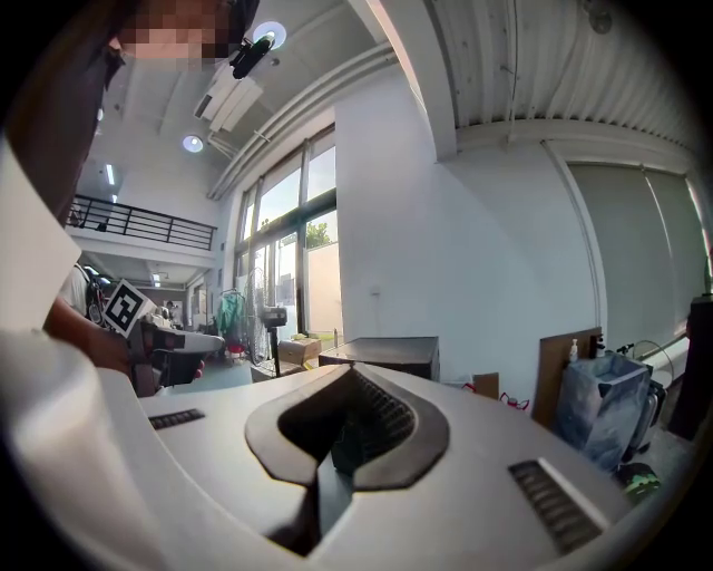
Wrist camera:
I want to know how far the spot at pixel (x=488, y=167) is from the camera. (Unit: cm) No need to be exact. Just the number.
110

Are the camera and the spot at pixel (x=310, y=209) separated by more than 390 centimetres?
no

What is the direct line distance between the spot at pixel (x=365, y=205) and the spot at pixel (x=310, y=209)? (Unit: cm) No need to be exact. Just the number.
120

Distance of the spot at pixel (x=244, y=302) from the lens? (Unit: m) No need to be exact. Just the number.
3.10

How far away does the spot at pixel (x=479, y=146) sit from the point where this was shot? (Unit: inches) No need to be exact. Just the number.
44

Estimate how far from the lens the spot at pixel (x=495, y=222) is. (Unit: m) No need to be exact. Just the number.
1.09

